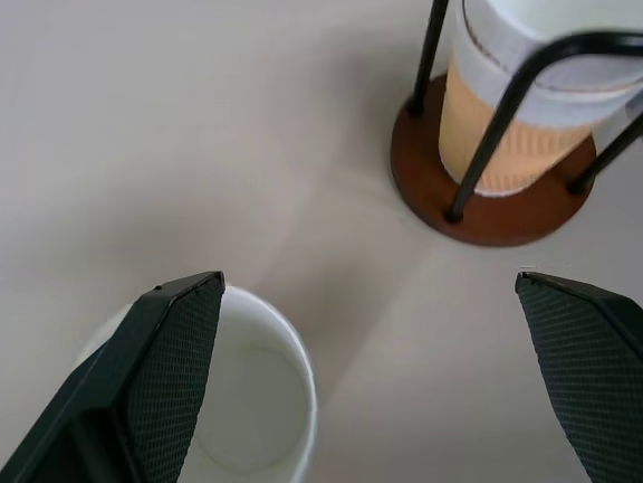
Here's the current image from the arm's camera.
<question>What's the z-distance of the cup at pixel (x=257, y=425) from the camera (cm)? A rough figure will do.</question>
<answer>I'd say 19 cm.</answer>
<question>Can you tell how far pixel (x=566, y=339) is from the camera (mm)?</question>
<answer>Roughly 83 mm from the viewpoint.</answer>
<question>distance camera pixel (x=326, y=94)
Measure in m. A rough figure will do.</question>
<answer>It's 0.25 m away.</answer>
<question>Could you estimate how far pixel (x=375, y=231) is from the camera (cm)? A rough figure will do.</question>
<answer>About 22 cm from the camera.</answer>
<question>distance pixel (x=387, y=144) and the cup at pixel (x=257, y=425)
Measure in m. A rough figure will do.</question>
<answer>About 0.15 m apart.</answer>
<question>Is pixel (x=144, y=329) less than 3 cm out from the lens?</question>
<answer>no</answer>
